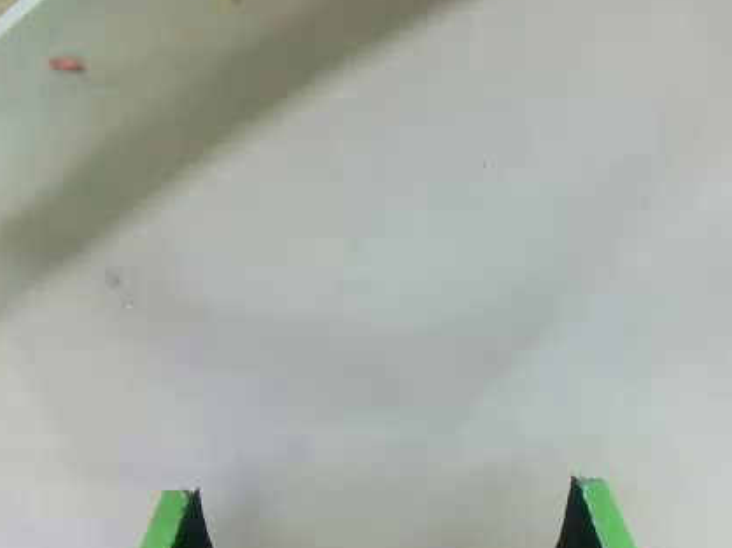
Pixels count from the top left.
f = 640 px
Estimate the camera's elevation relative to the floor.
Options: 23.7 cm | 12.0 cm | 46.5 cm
23.7 cm
